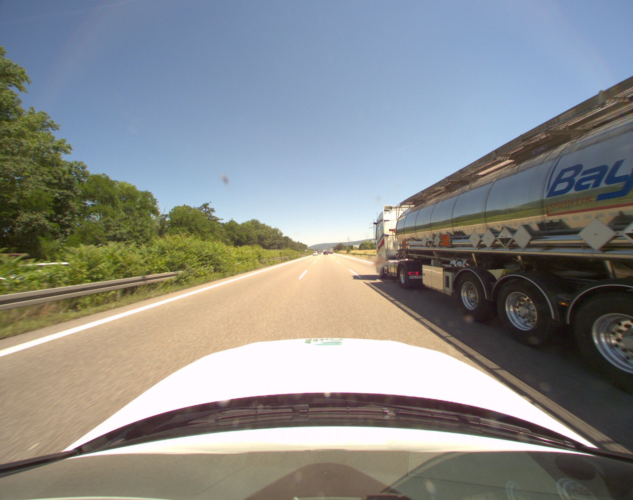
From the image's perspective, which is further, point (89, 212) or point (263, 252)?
point (89, 212)

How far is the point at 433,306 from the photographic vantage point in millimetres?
6441

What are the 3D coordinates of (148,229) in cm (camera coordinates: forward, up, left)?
(4123, 321, 3005)

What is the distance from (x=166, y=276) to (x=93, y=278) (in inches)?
87.2

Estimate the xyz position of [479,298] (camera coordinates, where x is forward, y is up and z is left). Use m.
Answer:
(4.83, -1.01, -3.22)

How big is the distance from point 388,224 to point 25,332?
38.6 feet

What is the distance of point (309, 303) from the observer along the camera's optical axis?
22.8 feet

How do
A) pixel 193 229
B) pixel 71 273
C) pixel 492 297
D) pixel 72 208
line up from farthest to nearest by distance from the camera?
pixel 193 229 > pixel 72 208 > pixel 71 273 > pixel 492 297

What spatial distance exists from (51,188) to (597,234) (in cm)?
4425

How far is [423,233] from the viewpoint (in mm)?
7801

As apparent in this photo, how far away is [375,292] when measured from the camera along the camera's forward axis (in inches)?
339

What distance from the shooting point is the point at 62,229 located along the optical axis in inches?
1159

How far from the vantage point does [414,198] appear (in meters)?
9.11

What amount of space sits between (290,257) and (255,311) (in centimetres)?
3754

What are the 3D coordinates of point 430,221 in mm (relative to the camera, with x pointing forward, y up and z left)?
(7367, 834, -3414)

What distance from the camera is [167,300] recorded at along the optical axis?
25.3ft

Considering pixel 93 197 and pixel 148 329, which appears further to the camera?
pixel 93 197

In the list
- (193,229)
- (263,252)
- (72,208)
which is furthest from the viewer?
(193,229)

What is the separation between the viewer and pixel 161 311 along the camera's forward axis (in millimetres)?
6339

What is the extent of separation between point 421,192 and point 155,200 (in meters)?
57.6

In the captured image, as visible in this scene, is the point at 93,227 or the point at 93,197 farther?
the point at 93,197

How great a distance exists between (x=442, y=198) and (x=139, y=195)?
5908cm

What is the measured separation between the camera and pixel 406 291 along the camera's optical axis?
8.79m
